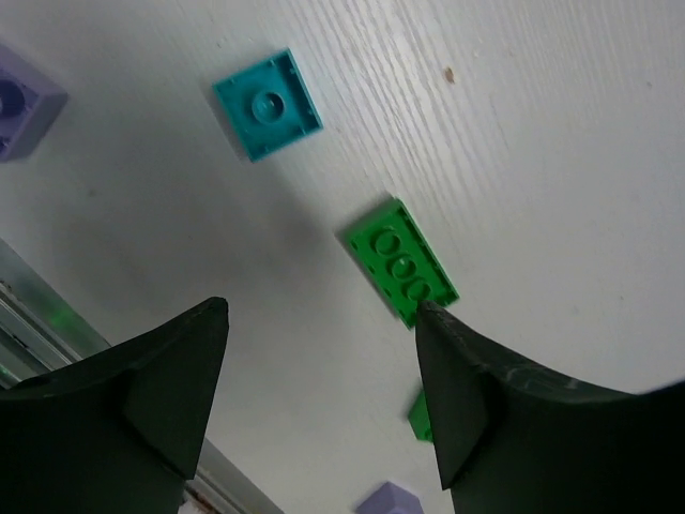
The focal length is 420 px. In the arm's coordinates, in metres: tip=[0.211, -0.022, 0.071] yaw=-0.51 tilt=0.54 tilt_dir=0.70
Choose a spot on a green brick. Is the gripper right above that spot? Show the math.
Green brick: pixel (401, 259)
Going straight down, the gripper lands at: (298, 248)
Error right in the image ≈ 0.049 m
Error up in the image ≈ -0.005 m
Image right, in the arm's axes = (cos(yaw), sin(yaw)) = (cos(-0.51), sin(-0.51)) = (0.873, -0.488)
Image up, in the arm's axes = (-sin(yaw), cos(yaw)) = (0.488, 0.873)
Move = error right * image right + error up * image up = 0.049 * (0.873, -0.488) + (-0.005) * (0.488, 0.873) = (0.040, -0.028) m
Goal = tip + move = (0.211, -0.022) + (0.040, -0.028) = (0.251, -0.050) m
Distance to move = sqrt(0.040^2 + (-0.028)^2) = 0.049 m
Lined up (within 0.02 m)? 0.049 >= 0.02, so no
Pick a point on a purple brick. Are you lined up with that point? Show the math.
Purple brick: pixel (16, 108)
Going straight down, the gripper lands at: (298, 248)
Error right in the image ≈ -0.103 m
Error up in the image ≈ 0.066 m
Image right, in the arm's axes = (cos(yaw), sin(yaw)) = (cos(-0.51), sin(-0.51)) = (0.873, -0.488)
Image up, in the arm's axes = (-sin(yaw), cos(yaw)) = (0.488, 0.873)
Move = error right * image right + error up * image up = -0.103 * (0.873, -0.488) + 0.066 * (0.488, 0.873) = (-0.058, 0.108) m
Goal = tip + move = (0.211, -0.022) + (-0.058, 0.108) = (0.153, 0.086) m
Distance to move = sqrt((-0.058)^2 + 0.108^2) = 0.123 m
Lined up (within 0.02 m)? 0.123 >= 0.02, so no
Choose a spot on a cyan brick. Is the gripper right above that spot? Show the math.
Cyan brick: pixel (267, 104)
Going straight down, the gripper lands at: (298, 248)
Error right in the image ≈ -0.012 m
Error up in the image ≈ 0.067 m
Image right, in the arm's axes = (cos(yaw), sin(yaw)) = (cos(-0.51), sin(-0.51)) = (0.873, -0.488)
Image up, in the arm's axes = (-sin(yaw), cos(yaw)) = (0.488, 0.873)
Move = error right * image right + error up * image up = -0.012 * (0.873, -0.488) + 0.067 * (0.488, 0.873) = (0.022, 0.064) m
Goal = tip + move = (0.211, -0.022) + (0.022, 0.064) = (0.233, 0.042) m
Distance to move = sqrt(0.022^2 + 0.064^2) = 0.068 m
Lined up (within 0.02 m)? 0.068 >= 0.02, so no
